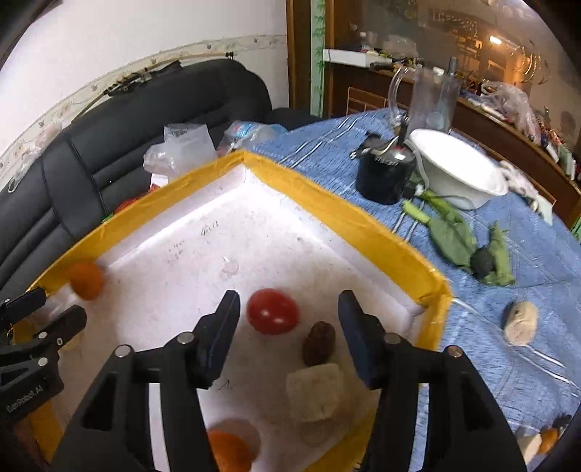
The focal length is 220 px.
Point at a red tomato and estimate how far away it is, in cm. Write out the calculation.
Location: (271, 312)
Opposite edges: (246, 311), (298, 311)
Apparent size = 298 - 246 = 52 px
Real size ≈ 3.3 cm
Distance = focal length * real size / apparent size = 220 * 3.3 / 52 = 14.0 cm
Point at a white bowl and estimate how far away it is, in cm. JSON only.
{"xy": [456, 179], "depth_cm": 17.7}
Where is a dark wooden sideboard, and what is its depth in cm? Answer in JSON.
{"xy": [362, 81], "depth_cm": 70.4}
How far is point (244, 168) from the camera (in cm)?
21.6
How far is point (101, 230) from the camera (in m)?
0.144
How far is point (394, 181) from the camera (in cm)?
19.6
